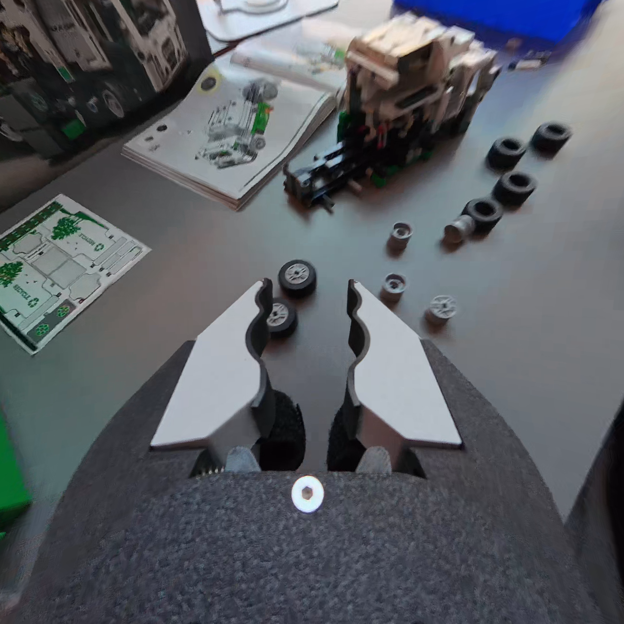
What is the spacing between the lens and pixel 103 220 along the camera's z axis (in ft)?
0.847

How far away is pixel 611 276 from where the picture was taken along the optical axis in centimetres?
20.3

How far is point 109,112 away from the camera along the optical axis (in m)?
0.294

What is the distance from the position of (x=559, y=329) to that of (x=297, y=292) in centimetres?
19.2

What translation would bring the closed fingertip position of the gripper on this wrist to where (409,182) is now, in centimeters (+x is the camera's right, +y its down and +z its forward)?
(9.6, -11.4, 10.6)

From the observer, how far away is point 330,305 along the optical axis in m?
0.207

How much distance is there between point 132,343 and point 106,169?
22.4 cm

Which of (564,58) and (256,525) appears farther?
(564,58)

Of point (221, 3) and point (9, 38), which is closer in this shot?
point (9, 38)

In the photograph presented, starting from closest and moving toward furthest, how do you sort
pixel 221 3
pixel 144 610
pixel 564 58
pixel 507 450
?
1. pixel 144 610
2. pixel 507 450
3. pixel 564 58
4. pixel 221 3

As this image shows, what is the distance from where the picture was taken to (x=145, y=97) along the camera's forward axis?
313 mm

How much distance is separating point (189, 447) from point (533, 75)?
0.514 m

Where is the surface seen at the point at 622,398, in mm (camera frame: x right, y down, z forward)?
(198, 55, 167)

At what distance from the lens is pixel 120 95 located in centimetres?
29.4

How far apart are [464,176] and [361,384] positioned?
273mm

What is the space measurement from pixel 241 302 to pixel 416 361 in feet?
0.242

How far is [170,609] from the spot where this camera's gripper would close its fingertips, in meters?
0.130

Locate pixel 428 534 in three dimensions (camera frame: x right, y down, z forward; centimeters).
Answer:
(2.0, 3.8, 4.5)

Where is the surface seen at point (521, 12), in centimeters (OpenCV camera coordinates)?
(28.2, -40.3, 35.2)

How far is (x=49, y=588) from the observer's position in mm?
42

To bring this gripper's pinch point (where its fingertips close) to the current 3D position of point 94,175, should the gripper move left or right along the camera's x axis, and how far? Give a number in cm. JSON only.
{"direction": "left", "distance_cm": 24.0}

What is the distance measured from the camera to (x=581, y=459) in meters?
0.154

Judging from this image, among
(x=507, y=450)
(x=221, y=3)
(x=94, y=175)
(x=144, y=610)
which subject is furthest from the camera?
(x=221, y=3)

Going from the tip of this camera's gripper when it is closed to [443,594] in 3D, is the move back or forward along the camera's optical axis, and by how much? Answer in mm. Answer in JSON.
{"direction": "back", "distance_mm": 114}

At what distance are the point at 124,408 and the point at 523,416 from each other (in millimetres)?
211

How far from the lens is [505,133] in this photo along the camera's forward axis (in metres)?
0.280

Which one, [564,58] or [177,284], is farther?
[564,58]
